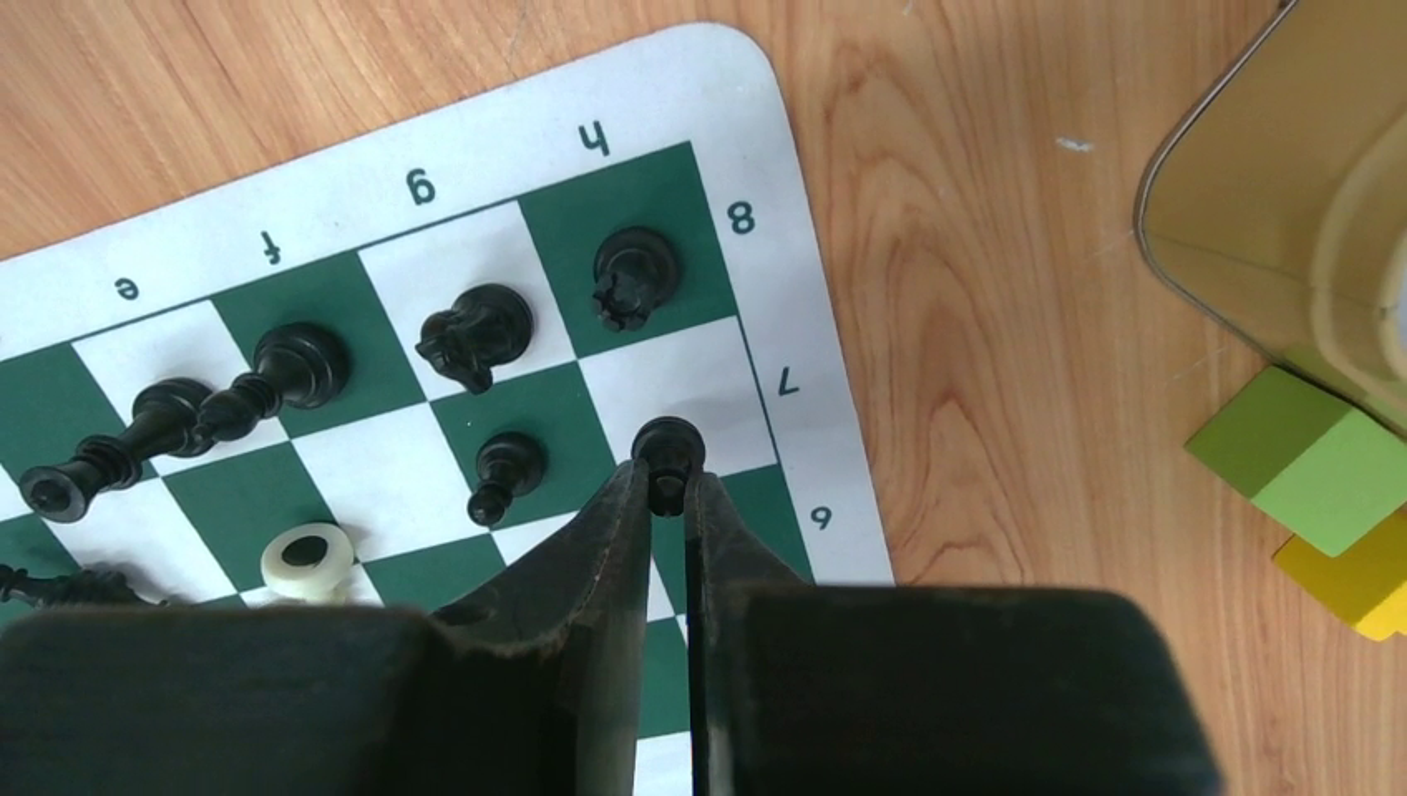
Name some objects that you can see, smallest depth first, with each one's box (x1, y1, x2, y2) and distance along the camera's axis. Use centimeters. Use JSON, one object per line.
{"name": "green block", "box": [1186, 368, 1407, 556], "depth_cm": 13.7}
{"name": "green white chessboard", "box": [0, 25, 893, 793], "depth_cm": 13.9}

